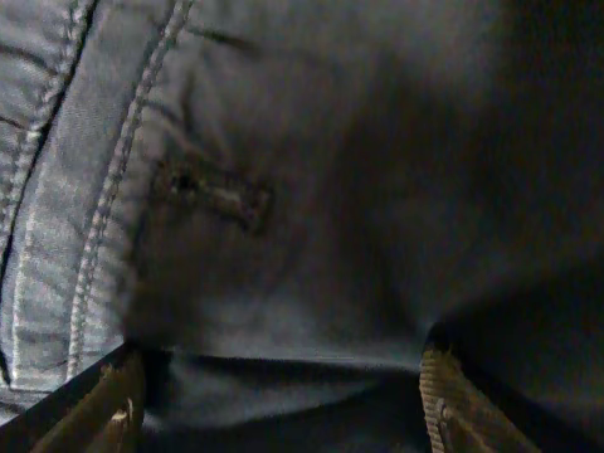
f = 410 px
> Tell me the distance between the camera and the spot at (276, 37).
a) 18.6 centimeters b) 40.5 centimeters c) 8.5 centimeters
c
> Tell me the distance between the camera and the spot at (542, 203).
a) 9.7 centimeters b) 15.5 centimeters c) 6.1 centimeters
a
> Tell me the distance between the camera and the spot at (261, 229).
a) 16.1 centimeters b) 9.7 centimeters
b
